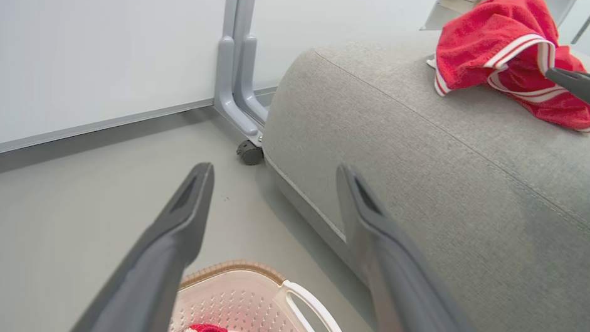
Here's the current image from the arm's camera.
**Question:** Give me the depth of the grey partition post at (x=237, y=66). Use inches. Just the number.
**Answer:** 29.4

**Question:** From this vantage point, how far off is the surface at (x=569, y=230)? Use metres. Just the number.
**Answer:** 0.301

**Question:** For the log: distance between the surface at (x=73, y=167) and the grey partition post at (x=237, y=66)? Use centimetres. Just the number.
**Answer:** 43.1

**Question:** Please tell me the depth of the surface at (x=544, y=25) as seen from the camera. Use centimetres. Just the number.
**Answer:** 37.4

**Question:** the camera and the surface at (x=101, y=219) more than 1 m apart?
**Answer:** no

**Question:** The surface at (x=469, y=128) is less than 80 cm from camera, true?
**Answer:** yes

